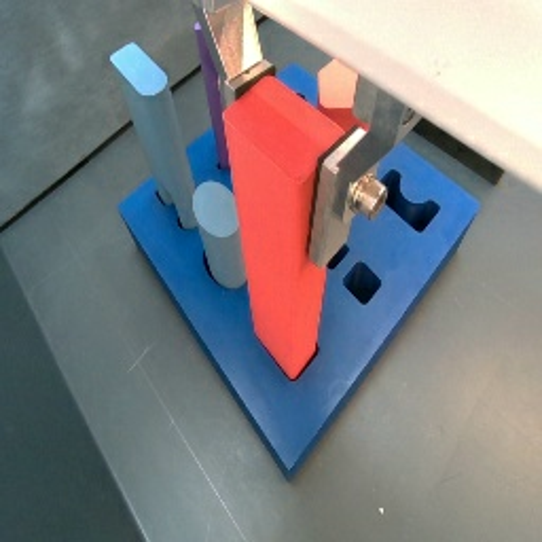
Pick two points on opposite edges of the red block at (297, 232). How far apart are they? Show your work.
Real span ≈ 13.7 cm
Endpoints: (277, 82), (314, 352)
Apparent span = √((314 − 277)² + (352 − 82)²) = 273 px
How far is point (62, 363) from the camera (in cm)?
30.0
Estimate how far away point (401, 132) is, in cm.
9.7
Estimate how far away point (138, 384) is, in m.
0.287
